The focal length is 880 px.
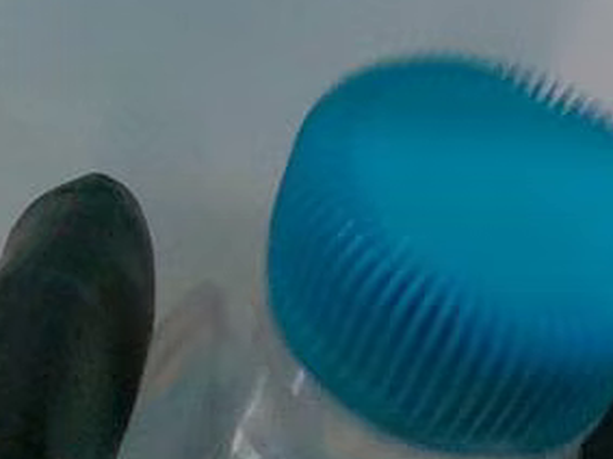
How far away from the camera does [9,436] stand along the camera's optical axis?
60 millimetres

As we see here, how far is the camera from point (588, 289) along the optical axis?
67 millimetres

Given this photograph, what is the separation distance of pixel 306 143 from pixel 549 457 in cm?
3.4

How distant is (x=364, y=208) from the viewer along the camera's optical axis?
0.067 metres

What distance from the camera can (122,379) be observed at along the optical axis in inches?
2.86

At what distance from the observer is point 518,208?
0.227 feet

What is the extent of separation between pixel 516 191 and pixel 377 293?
0.015 m

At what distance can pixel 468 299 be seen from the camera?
0.211 feet

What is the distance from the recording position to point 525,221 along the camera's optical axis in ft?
0.224

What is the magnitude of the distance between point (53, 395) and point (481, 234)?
0.034m

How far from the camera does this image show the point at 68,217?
76mm

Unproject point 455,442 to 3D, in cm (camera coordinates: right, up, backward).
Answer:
(1.2, -1.7, -7.0)

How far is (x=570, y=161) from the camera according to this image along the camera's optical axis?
7.3cm

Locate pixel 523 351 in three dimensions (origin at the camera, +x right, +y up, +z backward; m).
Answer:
(0.016, -0.009, -0.065)

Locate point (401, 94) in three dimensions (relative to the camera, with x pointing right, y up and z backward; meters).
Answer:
(0.009, 0.013, -0.081)
